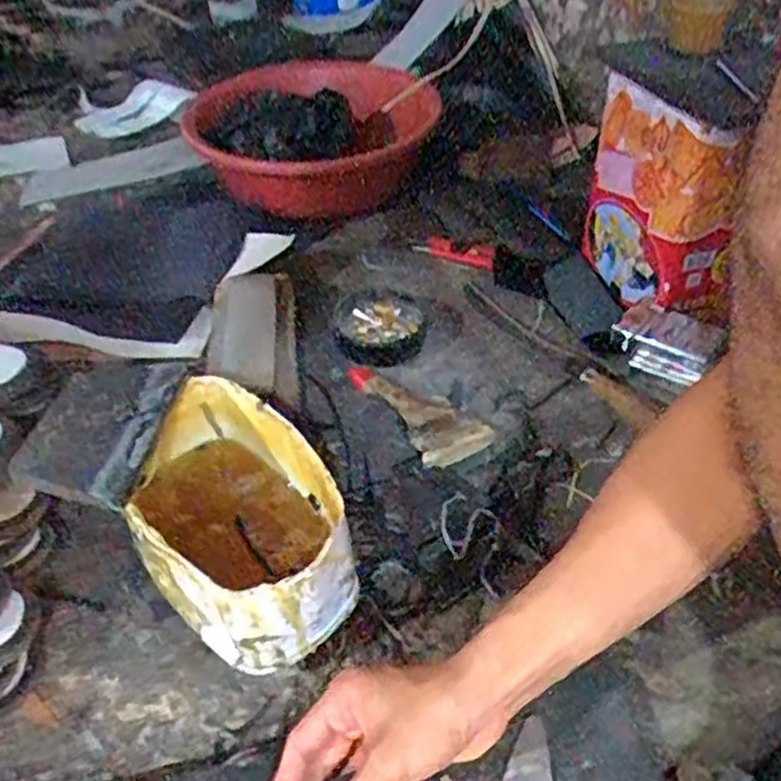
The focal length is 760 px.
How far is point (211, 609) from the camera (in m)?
0.499
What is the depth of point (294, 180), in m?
0.998
